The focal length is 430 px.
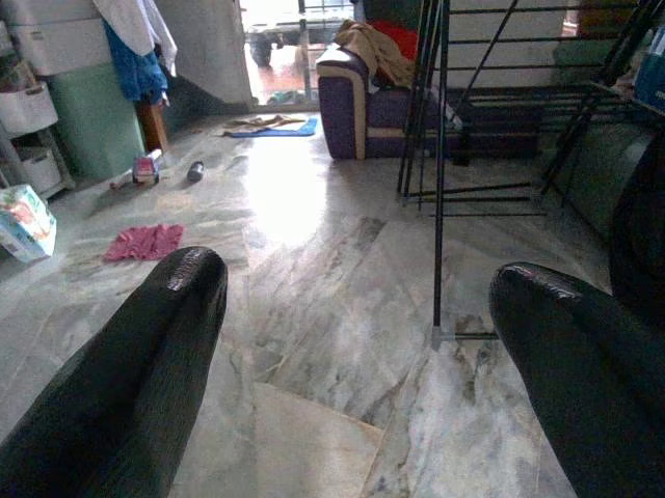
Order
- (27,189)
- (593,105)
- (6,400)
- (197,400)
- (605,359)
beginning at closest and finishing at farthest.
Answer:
(605,359) < (197,400) < (6,400) < (593,105) < (27,189)

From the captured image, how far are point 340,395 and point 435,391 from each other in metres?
0.226

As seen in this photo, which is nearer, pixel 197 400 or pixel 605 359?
pixel 605 359

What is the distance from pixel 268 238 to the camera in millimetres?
1596

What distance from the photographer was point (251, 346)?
3.741ft

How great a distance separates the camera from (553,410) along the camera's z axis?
79mm

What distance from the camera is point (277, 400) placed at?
993mm

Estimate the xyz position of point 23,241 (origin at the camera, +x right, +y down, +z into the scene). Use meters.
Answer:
(-1.119, -0.025, 1.489)

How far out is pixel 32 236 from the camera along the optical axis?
149.6 cm

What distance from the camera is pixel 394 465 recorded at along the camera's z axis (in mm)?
857

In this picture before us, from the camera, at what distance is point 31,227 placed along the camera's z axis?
151.1 cm

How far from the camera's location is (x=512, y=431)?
35.80 inches

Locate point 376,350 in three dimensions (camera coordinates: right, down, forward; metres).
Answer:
(0.099, 0.268, 1.112)

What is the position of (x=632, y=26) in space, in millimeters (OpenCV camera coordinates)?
(813, -617, 1178)

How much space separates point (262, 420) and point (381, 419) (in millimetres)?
269

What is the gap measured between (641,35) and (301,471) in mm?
1430

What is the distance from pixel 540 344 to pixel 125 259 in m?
1.647

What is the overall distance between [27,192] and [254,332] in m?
1.137

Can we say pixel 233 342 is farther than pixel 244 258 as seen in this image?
No

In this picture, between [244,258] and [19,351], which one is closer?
[19,351]

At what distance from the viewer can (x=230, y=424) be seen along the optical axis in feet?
3.103

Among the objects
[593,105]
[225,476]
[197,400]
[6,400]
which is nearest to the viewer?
[197,400]

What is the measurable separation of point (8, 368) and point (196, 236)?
71.7 cm
